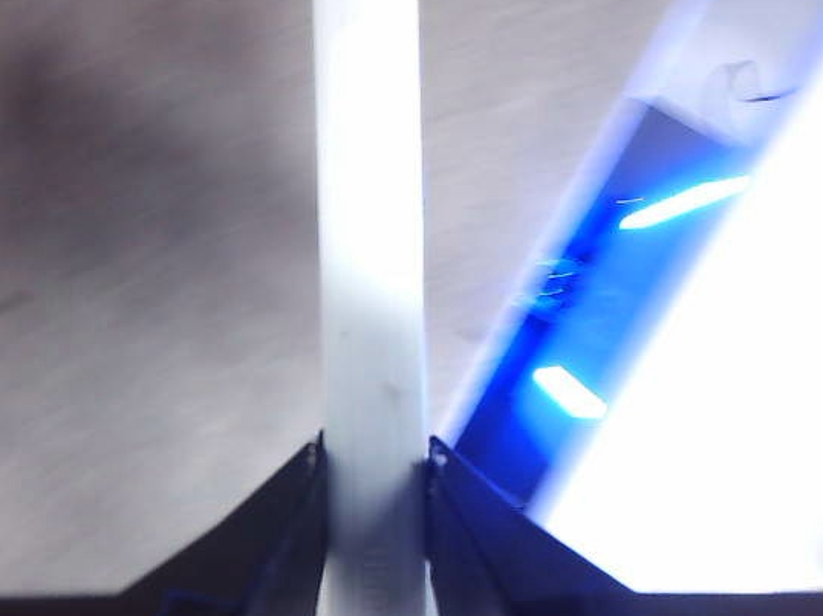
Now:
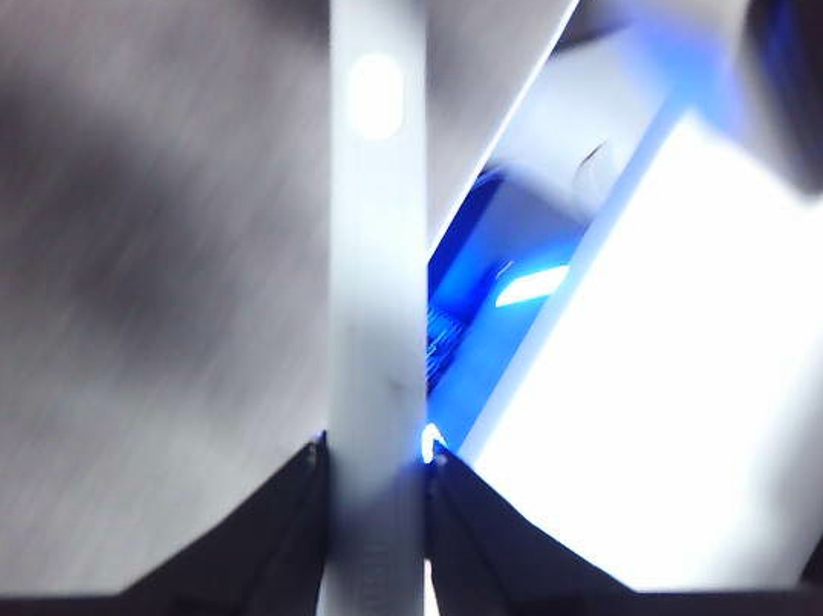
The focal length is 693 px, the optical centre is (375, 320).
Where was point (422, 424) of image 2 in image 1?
moved
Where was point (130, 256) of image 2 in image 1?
hidden
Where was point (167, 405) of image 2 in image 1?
hidden
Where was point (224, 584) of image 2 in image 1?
on the gripper
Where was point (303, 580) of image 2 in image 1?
on the gripper
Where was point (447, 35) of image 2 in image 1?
out of view
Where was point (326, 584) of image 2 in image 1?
moved
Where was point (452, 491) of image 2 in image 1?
on the gripper
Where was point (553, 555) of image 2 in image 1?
on the gripper
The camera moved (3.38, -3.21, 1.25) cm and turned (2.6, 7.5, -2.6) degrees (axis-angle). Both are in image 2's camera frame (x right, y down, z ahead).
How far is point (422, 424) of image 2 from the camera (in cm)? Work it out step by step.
Match in image 1: it moved, so can't triangulate
Depth ≈ 11.7 cm
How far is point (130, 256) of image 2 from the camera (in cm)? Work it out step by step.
Match in image 1: hidden, so can't triangulate
Depth ≈ 21.7 cm
